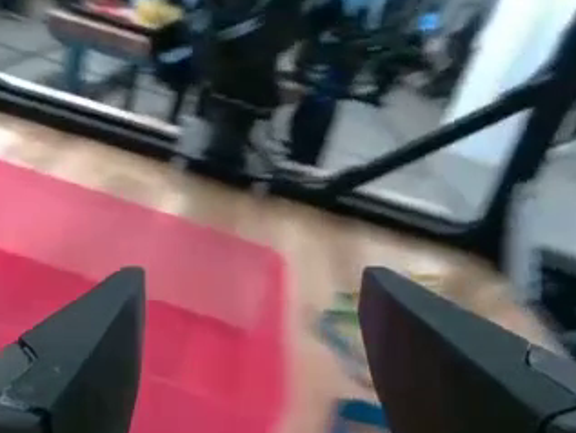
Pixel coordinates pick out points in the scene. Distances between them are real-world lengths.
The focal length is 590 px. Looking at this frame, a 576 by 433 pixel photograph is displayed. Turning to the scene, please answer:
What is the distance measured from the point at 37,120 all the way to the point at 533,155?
630 mm

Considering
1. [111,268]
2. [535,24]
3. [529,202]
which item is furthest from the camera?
[535,24]

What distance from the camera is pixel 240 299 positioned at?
0.447m

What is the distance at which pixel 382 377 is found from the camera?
0.099 m

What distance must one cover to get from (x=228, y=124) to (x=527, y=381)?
0.699 m

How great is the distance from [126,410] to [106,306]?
0.017 m

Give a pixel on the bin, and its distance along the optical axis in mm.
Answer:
(44, 290), 397 mm

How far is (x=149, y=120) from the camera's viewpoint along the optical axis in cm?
80.2

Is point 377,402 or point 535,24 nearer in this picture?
point 377,402

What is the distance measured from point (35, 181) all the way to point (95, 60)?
1.412 m

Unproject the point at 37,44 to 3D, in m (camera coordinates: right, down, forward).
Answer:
(-1.800, -1.232, 3.983)

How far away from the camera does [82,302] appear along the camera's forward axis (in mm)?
85

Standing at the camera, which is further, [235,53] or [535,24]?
[535,24]

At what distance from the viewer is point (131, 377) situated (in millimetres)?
91

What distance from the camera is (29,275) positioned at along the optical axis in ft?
1.336

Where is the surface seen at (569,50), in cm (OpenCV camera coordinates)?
(33.0, -19.8, 73.7)

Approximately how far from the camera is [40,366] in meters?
0.065

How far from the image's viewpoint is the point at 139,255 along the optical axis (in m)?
0.437
